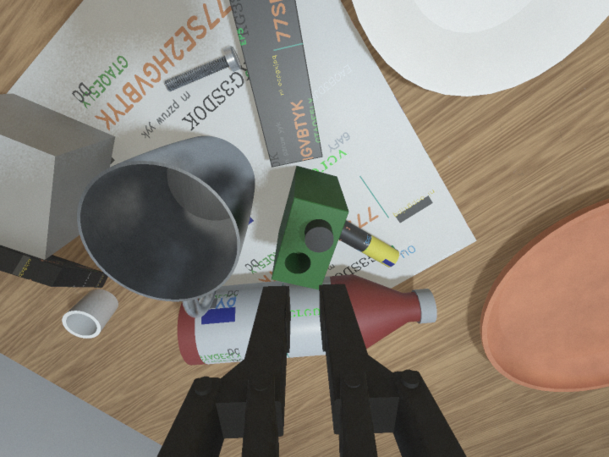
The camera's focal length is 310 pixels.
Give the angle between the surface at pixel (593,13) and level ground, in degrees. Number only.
28
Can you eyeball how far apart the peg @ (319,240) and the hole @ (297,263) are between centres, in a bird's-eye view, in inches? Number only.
1.1
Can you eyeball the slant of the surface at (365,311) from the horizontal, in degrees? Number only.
47
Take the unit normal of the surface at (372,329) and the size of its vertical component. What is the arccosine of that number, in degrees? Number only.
28
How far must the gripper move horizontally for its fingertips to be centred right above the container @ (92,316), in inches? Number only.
9.7
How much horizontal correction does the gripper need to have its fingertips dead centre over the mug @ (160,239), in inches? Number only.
3.1
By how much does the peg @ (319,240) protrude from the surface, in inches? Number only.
0.4
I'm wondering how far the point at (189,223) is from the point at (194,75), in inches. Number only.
4.5
